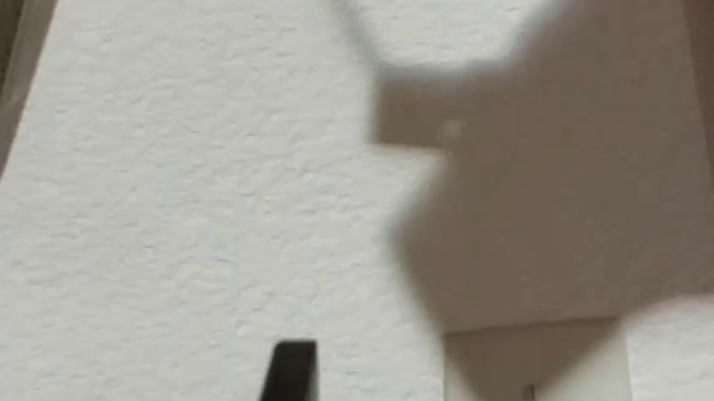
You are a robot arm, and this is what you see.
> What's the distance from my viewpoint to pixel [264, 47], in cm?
45.7 cm
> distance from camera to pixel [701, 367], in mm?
314 mm
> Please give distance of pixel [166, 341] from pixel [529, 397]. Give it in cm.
16.3 cm
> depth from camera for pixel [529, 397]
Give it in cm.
32.6 cm
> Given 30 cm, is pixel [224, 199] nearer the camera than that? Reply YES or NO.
NO
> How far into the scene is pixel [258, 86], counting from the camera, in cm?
44.6 cm
